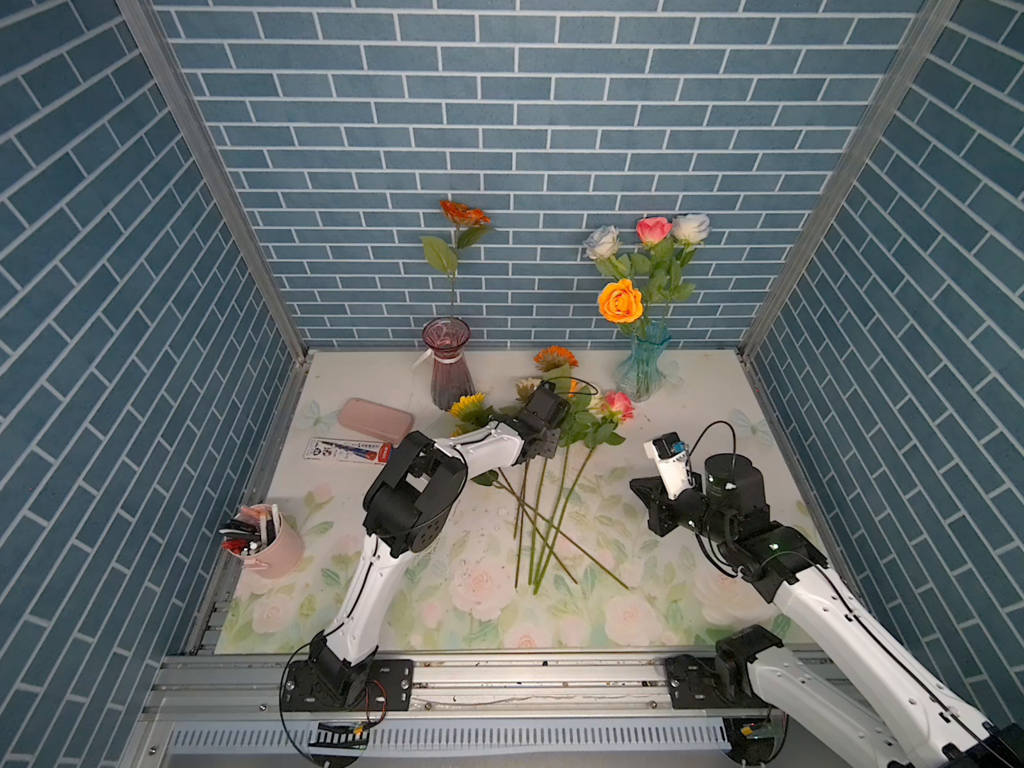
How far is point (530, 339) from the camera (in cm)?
125.1
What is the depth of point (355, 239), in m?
1.021
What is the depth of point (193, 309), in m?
0.847
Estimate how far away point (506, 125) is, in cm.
84.3
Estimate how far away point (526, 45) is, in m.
0.753
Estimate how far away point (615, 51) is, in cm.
75.6
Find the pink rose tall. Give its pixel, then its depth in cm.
(659, 268), 97.0 cm
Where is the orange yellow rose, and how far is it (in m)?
(619, 301), 0.827 m
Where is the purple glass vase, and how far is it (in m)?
(448, 336), 1.011 m
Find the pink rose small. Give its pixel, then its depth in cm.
(618, 407), 106.6 cm
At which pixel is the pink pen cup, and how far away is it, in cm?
(271, 543), 78.9 cm
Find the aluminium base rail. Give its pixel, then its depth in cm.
(468, 712), 73.3 cm
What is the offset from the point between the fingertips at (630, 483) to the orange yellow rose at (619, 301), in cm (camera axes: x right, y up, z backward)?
-1.2, 31.3, -3.1
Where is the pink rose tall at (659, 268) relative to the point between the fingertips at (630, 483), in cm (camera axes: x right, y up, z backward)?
10.5, 40.9, -17.4
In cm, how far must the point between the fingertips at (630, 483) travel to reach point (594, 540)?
18.3
